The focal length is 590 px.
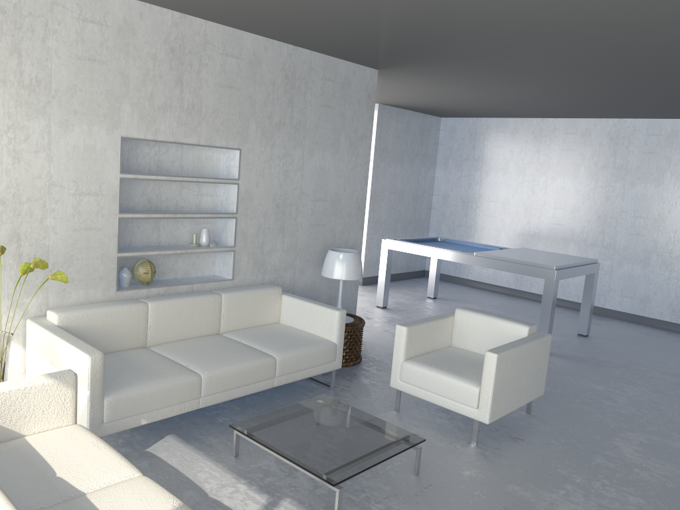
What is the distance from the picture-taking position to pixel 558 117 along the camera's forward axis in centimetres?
780

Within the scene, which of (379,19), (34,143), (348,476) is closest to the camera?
(348,476)

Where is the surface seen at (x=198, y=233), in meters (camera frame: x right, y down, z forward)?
(-1.06, -0.16, 4.44)

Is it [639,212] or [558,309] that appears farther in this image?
[558,309]

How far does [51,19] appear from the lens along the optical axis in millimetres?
3254

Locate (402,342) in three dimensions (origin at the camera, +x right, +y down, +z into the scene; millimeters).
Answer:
(417, 580, 3912)

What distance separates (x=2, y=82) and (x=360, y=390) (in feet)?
9.75

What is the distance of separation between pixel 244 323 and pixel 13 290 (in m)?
1.54

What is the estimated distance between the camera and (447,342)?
4.30m

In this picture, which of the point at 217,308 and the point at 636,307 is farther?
the point at 636,307

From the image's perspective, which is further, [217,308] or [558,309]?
[558,309]

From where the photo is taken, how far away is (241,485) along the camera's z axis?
292 cm

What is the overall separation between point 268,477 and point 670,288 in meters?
5.95

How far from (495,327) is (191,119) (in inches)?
99.6

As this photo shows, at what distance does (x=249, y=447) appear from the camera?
130 inches

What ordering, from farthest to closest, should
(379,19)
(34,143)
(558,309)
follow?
1. (558,309)
2. (379,19)
3. (34,143)

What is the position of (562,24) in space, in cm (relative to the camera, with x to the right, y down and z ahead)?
(125, -130, 333)

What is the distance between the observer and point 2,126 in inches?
124

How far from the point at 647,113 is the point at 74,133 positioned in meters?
6.07

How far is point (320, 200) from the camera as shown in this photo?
5.04 m

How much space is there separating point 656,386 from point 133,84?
471 cm

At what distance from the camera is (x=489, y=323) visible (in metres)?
4.11

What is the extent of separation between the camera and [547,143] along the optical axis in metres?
7.96
